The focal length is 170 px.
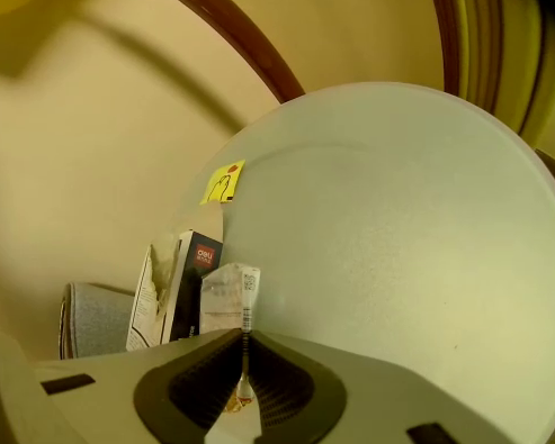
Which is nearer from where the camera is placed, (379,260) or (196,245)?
(379,260)

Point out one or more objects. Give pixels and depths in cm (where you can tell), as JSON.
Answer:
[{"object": "sticky note", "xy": [223, 183], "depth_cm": 21.8}, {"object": "wrapper", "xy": [227, 295]}, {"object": "box", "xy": [180, 288], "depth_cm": 12.2}]

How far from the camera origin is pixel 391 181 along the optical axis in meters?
0.120

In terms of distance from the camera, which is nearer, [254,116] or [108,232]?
[108,232]

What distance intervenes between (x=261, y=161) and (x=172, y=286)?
0.170 meters

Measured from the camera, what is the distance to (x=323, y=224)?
0.426 ft

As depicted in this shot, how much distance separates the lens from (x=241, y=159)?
229mm

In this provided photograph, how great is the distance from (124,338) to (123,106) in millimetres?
612

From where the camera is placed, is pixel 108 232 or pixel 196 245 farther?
pixel 108 232

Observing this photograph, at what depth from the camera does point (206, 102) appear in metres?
0.484

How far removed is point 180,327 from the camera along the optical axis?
11.1cm

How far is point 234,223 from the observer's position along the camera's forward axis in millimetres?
179

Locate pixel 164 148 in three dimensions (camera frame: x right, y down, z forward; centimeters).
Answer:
(-34.0, -24.2, 44.4)

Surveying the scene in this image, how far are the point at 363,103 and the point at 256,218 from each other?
6.78 inches

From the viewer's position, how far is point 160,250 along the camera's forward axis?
0.196 meters

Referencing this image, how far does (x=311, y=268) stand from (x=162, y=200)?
0.560 m

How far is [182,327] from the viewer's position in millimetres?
113

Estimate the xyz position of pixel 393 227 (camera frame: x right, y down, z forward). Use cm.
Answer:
(7.9, 0.2, 10.7)
